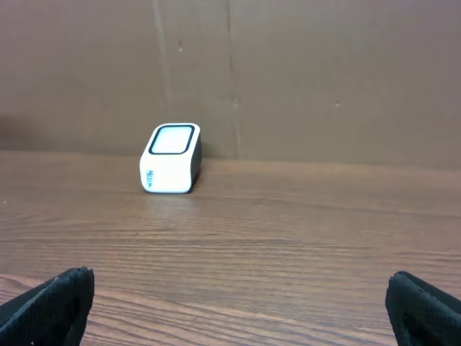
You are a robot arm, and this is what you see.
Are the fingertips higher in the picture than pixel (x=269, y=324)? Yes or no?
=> Yes.
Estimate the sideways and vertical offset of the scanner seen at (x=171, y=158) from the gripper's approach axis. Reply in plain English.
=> Move the gripper 11.6 centimeters to the left and 12.4 centimeters down.
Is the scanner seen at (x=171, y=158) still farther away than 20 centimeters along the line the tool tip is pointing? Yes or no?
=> Yes.
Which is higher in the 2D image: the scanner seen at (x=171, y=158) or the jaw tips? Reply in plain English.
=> The scanner seen at (x=171, y=158) is higher in the 2D image.
